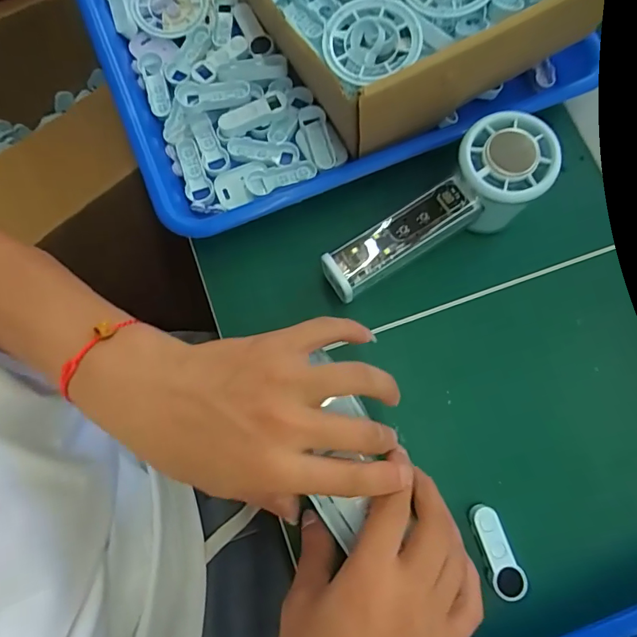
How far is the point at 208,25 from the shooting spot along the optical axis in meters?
0.342

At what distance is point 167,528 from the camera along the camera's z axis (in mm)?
306

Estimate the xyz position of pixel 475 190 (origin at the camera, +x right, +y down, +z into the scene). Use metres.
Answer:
(0.093, -0.076, 0.268)

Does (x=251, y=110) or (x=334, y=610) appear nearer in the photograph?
(x=334, y=610)

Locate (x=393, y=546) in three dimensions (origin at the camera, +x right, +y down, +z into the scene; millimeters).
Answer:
(36, 110, 217)

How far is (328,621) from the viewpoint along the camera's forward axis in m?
0.205

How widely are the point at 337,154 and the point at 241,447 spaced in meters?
0.220

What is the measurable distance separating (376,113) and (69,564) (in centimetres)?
29.3

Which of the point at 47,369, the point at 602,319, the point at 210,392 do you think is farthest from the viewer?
the point at 602,319

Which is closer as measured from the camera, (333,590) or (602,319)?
(333,590)

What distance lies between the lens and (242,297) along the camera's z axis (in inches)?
12.57

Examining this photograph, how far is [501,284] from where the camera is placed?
0.306 metres

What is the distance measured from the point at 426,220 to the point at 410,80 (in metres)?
0.079

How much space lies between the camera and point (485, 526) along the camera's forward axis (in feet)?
0.861

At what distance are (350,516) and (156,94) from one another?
12.43 inches

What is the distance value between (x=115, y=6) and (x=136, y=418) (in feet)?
1.055

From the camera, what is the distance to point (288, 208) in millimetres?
292

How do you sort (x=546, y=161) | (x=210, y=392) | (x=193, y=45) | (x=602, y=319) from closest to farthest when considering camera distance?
(x=210, y=392) < (x=546, y=161) < (x=602, y=319) < (x=193, y=45)

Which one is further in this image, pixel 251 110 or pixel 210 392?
pixel 251 110

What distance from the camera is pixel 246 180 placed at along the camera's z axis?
318mm

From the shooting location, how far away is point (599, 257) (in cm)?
31.0

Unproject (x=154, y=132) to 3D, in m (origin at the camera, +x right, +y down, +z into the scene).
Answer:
(-0.118, -0.134, 0.324)
